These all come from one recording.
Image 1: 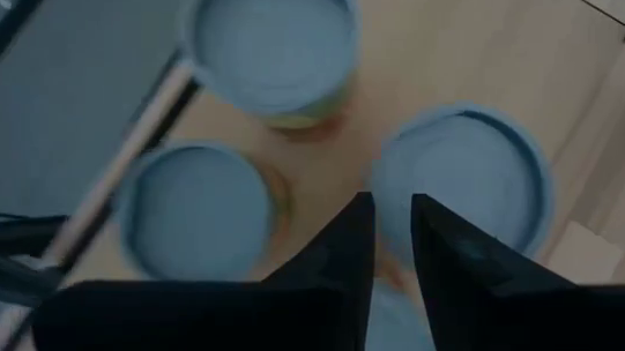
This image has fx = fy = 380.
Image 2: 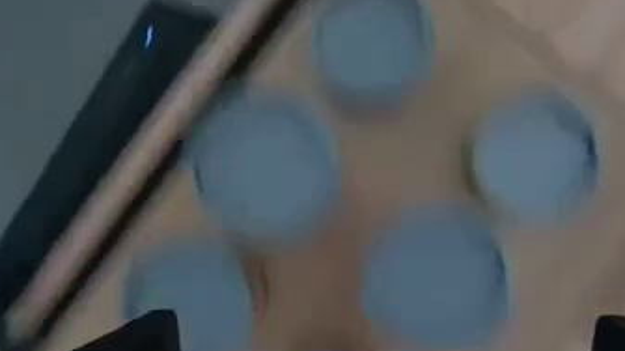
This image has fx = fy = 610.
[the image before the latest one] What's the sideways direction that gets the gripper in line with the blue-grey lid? left
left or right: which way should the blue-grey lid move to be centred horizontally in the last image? left
